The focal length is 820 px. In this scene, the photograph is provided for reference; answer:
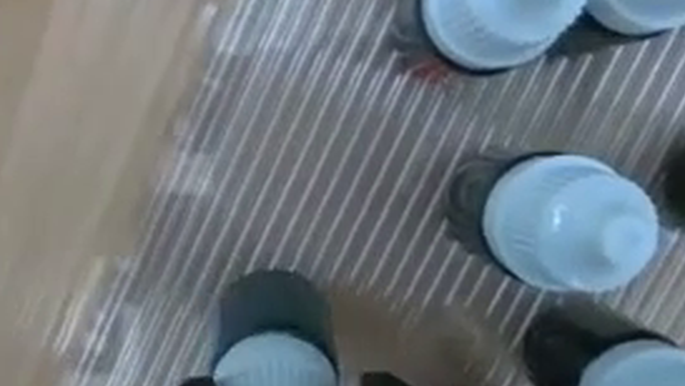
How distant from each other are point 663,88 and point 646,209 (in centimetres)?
5.0

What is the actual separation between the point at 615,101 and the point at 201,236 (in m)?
0.070

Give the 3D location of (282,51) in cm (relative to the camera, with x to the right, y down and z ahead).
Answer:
(-1.0, -2.3, 13.4)

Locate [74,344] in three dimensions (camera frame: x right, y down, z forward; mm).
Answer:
(-47, 26, 135)

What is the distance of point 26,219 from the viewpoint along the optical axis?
0.133 meters

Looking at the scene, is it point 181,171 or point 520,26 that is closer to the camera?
point 520,26

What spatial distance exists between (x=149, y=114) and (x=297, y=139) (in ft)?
0.081

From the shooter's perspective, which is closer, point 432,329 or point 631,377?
point 631,377

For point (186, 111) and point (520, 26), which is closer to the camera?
point (520, 26)

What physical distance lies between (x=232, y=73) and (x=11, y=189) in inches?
1.66

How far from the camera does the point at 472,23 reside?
0.327 feet

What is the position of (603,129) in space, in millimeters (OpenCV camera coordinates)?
(41, -10, 140)

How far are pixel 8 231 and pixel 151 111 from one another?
3.2 centimetres

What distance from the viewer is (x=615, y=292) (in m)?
0.143

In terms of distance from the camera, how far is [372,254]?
0.138m

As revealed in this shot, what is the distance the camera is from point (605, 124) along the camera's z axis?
5.49 inches

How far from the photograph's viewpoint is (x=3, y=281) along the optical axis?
13.3 cm

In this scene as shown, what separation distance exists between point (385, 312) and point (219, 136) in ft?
0.133

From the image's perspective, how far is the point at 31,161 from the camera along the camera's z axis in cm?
13.2

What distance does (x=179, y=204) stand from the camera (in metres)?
0.135

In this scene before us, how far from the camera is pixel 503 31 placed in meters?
0.099
